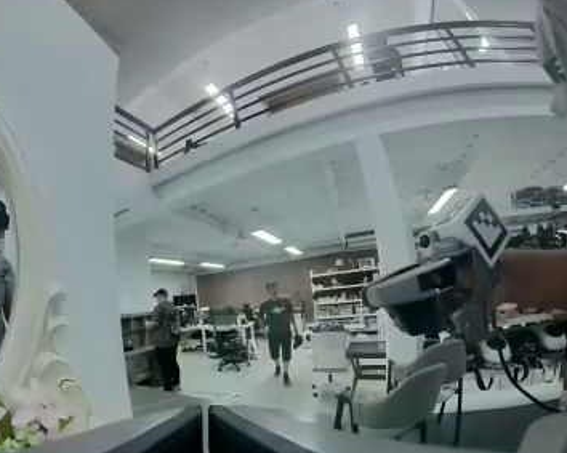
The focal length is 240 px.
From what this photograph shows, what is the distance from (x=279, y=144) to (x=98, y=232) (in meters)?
2.124

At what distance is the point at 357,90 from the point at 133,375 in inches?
173.40

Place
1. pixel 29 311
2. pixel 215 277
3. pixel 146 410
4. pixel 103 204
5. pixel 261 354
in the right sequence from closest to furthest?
pixel 29 311 → pixel 103 204 → pixel 146 410 → pixel 261 354 → pixel 215 277

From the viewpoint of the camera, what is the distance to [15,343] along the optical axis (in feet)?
0.621

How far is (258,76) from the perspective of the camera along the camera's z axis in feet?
9.419

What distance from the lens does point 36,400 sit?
175mm

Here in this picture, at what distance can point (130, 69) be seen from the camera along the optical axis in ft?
12.081

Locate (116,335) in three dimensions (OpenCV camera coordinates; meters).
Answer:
(-0.381, 0.243, 0.428)

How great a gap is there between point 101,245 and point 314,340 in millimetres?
2967

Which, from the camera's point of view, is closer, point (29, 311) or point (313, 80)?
point (29, 311)

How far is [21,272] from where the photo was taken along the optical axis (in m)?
0.245

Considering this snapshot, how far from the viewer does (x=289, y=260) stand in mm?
5561

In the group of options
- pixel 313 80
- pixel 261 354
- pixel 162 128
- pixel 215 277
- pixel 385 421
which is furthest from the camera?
pixel 215 277

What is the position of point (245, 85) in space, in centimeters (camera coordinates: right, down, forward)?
(-38.5, -181.6, 303.8)

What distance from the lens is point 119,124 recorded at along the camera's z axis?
8.517 feet

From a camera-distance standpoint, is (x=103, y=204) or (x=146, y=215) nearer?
(x=103, y=204)

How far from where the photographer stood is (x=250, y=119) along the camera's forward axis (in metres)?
2.813

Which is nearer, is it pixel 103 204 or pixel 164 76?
pixel 103 204

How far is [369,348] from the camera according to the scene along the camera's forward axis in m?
2.816

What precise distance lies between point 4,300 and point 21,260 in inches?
3.03

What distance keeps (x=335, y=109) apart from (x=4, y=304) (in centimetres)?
249.6

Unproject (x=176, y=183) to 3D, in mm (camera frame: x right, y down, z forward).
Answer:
(-1196, -548, 2675)

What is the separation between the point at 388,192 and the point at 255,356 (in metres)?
4.037
